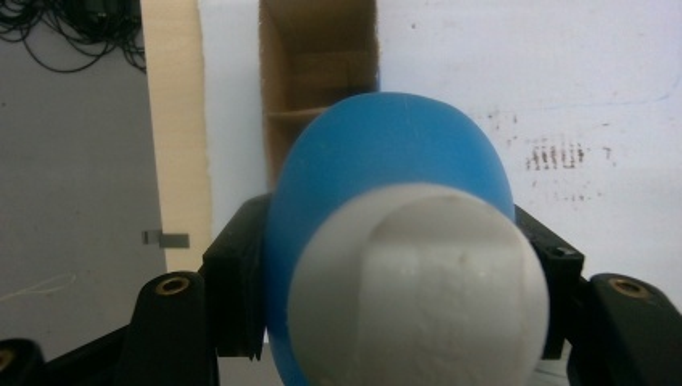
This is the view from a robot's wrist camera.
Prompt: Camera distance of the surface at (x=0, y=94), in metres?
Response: Somewhere near 1.168 metres.

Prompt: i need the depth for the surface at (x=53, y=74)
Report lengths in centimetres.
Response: That's 115.5 centimetres.

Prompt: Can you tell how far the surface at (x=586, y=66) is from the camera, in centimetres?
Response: The camera is 43.1 centimetres from the surface at (x=586, y=66).

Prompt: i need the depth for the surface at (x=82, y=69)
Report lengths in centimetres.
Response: 114.7 centimetres.

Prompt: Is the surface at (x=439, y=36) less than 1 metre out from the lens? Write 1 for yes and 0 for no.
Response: 1

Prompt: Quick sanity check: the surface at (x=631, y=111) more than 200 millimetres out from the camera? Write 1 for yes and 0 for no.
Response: 1

